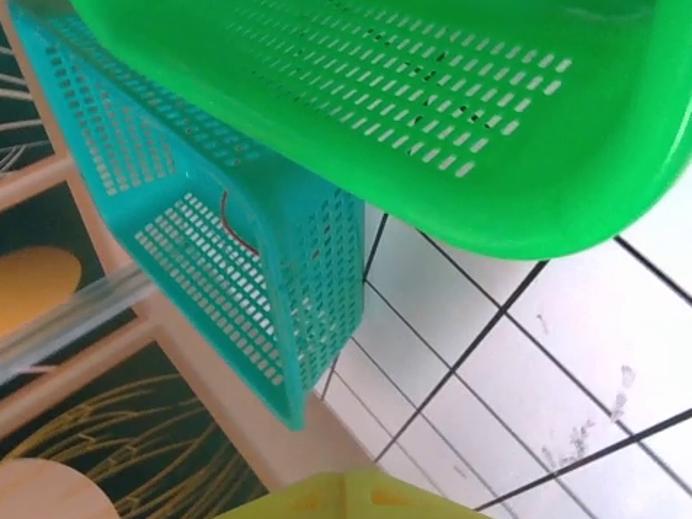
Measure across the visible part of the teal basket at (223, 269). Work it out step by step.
Actual span ≈ 33.5 cm
Edges: (48, 12), (346, 340)
Span in the image = √((346 − 48)² + (340 − 12)²) = 443 px
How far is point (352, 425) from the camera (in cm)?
69.0
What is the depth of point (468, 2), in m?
0.241
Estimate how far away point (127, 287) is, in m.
0.841
